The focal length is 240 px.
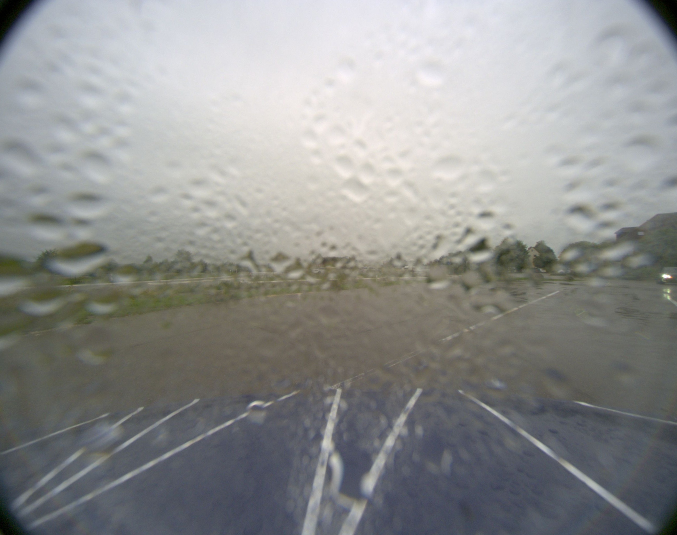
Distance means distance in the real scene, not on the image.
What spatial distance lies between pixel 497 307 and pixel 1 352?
519 inches

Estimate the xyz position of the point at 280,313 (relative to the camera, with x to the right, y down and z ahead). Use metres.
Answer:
(-1.99, 1.45, 7.97)

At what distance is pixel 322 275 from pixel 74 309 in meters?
36.6

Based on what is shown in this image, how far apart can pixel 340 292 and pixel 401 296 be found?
347 centimetres

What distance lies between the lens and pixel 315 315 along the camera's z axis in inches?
306

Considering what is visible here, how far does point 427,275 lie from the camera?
4379 cm

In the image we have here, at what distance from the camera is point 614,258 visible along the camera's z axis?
4561 centimetres

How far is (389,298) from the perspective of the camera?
36.9 feet

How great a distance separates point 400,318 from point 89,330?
8213 millimetres

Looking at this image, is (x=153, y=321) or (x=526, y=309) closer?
(x=153, y=321)

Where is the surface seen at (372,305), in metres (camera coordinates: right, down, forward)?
(1.31, 1.42, 9.62)

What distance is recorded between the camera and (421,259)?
55.1m

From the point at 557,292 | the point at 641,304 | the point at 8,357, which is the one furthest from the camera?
the point at 557,292

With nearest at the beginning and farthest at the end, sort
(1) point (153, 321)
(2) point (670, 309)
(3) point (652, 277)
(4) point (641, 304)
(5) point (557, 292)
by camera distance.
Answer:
1. (1) point (153, 321)
2. (2) point (670, 309)
3. (4) point (641, 304)
4. (5) point (557, 292)
5. (3) point (652, 277)

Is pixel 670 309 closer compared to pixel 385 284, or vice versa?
pixel 670 309

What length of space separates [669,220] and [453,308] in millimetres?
70938

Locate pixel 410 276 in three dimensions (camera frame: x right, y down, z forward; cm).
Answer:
(1296, 110, 4370)

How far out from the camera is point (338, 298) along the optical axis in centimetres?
1159

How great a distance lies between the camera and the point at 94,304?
27.1 ft

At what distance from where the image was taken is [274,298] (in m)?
11.2

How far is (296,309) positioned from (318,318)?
5.07 feet

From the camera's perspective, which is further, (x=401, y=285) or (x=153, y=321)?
(x=401, y=285)

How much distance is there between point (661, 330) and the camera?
5.82 m
